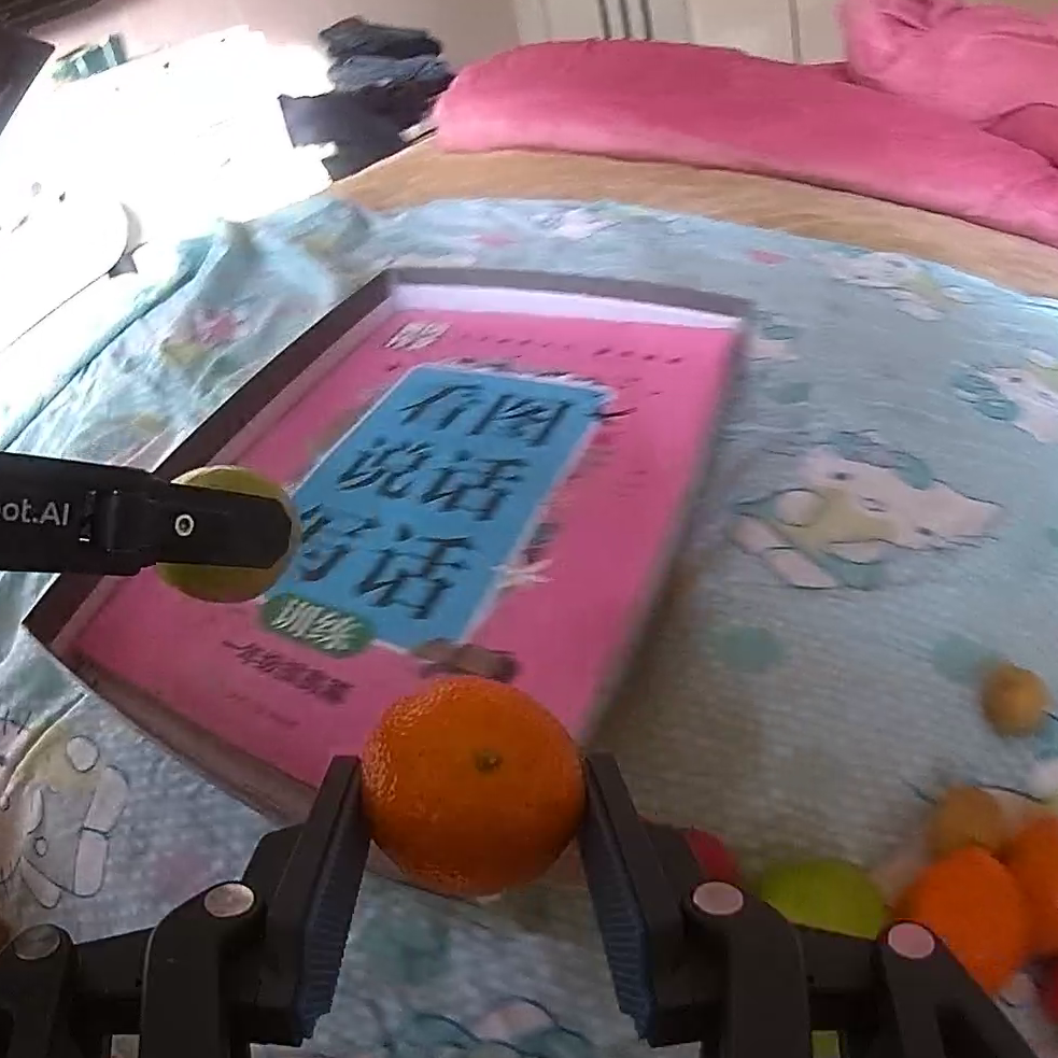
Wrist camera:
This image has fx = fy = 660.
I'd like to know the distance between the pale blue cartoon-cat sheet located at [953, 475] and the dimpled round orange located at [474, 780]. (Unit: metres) Roughly 0.273 m
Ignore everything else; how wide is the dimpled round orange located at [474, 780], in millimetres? Roughly 36 mm
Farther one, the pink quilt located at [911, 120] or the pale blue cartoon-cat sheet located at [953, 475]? The pink quilt
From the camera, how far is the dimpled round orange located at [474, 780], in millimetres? Roughly 101 mm
